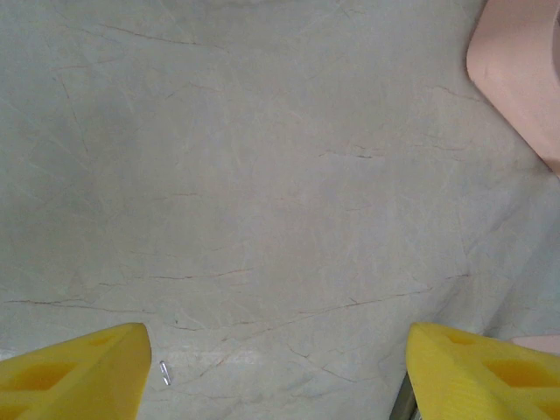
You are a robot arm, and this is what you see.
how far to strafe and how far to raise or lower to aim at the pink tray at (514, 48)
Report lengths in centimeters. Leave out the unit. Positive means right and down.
[+11.7, -7.1]
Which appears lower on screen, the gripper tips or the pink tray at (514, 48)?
the gripper tips
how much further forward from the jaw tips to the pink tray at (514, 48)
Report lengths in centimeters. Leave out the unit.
11.7
